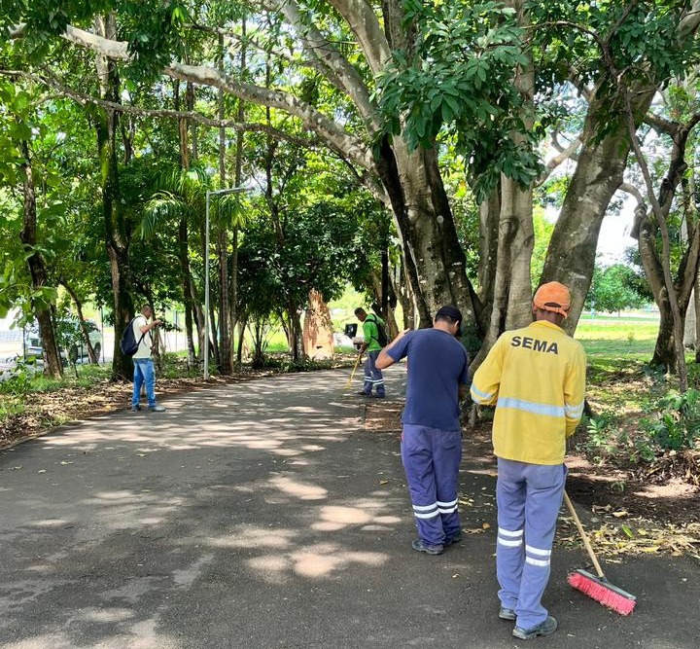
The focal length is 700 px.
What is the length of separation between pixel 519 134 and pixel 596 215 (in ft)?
5.37

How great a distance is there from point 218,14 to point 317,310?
16.6 meters

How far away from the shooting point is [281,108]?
36.3 ft

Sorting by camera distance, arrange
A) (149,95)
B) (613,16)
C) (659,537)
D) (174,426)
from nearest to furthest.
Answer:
(659,537) → (613,16) → (174,426) → (149,95)

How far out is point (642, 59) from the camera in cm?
736

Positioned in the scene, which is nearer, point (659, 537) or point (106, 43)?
point (659, 537)

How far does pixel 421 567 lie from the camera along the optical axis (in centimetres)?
486

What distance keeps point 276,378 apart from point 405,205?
10208 mm

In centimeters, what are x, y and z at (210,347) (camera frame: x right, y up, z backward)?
(-448, -75, -2264)

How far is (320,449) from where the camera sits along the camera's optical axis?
893 centimetres

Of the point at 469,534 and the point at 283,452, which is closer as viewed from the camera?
the point at 469,534

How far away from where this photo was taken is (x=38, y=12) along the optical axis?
884 cm

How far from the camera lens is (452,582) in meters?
4.61

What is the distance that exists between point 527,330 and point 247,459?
16.2 feet

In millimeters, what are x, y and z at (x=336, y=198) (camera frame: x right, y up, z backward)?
(-452, 4355, -24266)

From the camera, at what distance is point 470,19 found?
20.8 ft

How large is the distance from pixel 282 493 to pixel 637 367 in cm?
1376

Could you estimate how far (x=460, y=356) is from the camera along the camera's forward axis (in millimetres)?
5328

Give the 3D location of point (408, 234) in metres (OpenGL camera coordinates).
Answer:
(0.90, 1.38, -10.72)

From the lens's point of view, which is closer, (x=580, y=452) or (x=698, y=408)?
(x=698, y=408)

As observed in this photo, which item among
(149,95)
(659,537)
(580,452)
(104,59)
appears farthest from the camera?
(149,95)

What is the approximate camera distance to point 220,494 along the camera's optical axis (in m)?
6.71

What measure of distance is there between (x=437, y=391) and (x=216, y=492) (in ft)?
8.95
